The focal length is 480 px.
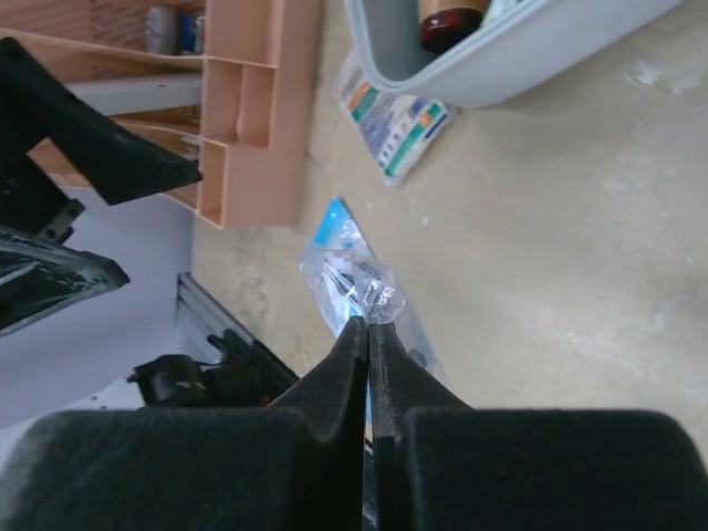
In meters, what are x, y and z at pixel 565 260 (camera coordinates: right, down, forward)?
(0.137, -0.003, 0.304)

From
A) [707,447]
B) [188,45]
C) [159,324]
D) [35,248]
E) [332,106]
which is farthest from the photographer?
[159,324]

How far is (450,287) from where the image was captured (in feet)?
1.245

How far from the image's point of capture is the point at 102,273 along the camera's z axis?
0.212 meters

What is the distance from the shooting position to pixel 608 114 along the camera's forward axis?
0.906ft

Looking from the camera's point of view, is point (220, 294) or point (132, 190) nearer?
point (132, 190)

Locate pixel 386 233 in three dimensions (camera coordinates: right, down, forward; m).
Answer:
(0.030, -0.028, 0.432)

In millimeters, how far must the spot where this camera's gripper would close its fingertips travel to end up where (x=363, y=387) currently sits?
57

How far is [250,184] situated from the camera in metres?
0.495

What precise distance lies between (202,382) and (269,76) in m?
0.352

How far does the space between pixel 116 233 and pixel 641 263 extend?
2.350 ft

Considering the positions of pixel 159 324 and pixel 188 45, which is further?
pixel 159 324

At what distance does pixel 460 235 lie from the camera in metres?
0.368

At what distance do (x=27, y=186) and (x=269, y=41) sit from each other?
32.3 centimetres

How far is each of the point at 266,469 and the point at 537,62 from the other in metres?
0.298

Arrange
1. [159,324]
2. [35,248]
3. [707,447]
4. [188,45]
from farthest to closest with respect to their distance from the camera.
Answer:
[159,324], [188,45], [707,447], [35,248]

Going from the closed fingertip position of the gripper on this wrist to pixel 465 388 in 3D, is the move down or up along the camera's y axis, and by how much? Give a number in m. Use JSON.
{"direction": "down", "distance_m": 0.080}

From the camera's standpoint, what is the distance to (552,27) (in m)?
0.242

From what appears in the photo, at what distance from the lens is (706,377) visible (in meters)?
0.247

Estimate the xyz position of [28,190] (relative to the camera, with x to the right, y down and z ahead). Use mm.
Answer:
(-180, -41, 272)

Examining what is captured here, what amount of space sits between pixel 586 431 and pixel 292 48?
50.3 cm

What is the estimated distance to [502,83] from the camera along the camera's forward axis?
296 millimetres

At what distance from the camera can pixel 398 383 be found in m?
0.089

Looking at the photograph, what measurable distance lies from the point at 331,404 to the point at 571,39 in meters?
0.260

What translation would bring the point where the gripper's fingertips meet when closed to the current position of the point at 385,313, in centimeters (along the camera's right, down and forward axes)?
(0.5, -0.3, -0.3)

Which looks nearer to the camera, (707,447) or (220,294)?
(707,447)

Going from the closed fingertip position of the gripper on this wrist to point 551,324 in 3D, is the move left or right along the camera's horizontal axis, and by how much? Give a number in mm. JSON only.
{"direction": "right", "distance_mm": 128}
